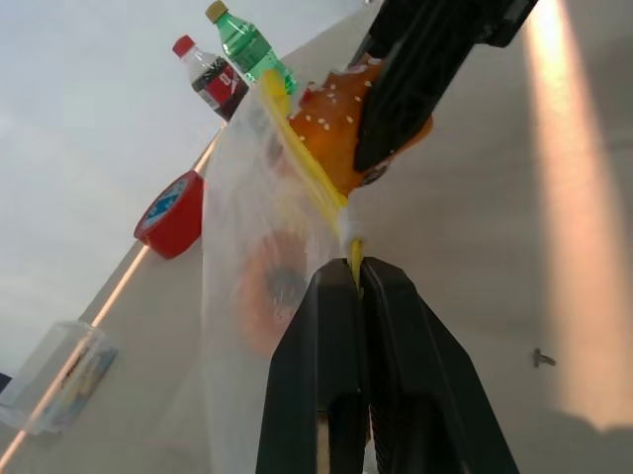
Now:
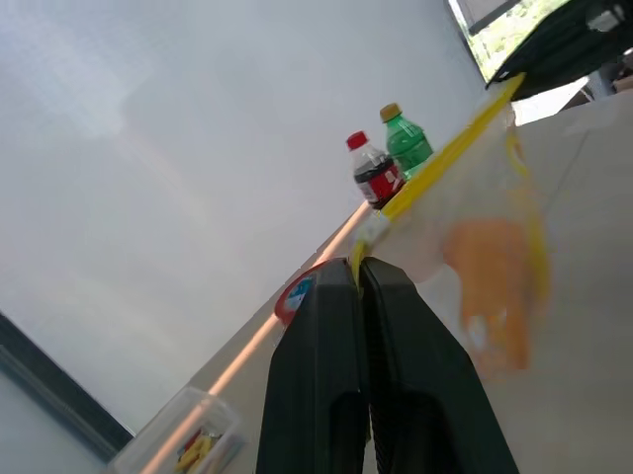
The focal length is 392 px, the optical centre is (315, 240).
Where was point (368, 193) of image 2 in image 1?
[209, 100]
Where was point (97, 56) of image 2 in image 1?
out of view
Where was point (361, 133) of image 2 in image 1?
[186, 38]
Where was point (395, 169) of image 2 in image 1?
[230, 70]
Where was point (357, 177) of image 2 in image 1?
[194, 85]
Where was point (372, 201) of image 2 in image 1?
[215, 109]
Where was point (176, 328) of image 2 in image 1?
[63, 281]
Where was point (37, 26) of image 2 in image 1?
out of view
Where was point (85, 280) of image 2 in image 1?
out of view
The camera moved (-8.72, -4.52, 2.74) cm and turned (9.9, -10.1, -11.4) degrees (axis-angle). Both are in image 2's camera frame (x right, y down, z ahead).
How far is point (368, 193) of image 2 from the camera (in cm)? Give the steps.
Match in image 1: (209, 100)
Lens distortion: small
Corrected for the turn = (209, 100) rotated by (-9.9, 10.1, 11.4) degrees = (304, 165)
Shift in x = 304 - 368 = -64 px
Pixels from centre = 304 - 315 = -11 px
Depth = (focal length * move right - pixels from centre * move ahead) / shift = (392 * (-8.72) - (-11) * 2.74) / (-64) = (-3418.24 - (-30.14)) / (-64) = -3388.1 / (-64) = 52.9 cm
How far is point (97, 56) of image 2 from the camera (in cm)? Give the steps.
Match in image 1: out of view, so can't triangulate
Depth ~ 67.4 cm
